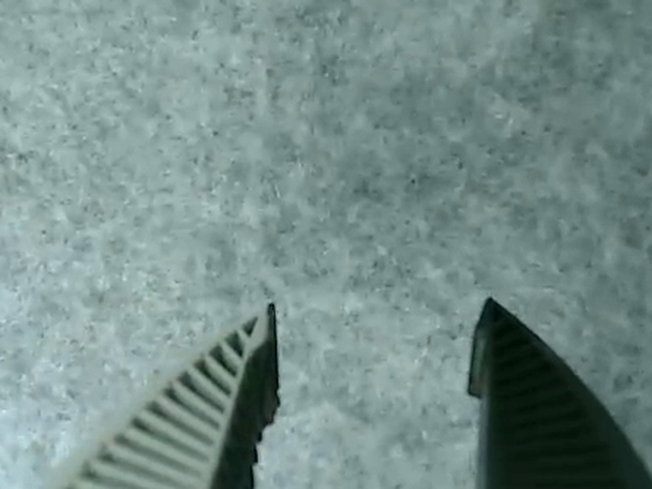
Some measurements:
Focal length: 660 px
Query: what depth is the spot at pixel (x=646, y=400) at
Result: The spot at pixel (x=646, y=400) sits about 16.1 cm away.
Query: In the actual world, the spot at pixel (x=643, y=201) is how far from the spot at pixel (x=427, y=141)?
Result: My estimate is 5.2 cm.
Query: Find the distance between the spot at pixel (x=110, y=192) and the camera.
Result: That's 16.2 cm.
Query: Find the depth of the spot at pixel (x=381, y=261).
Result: I'd estimate 15.9 cm.
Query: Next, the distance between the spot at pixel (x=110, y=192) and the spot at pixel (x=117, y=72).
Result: Around 2.8 cm, point to point.
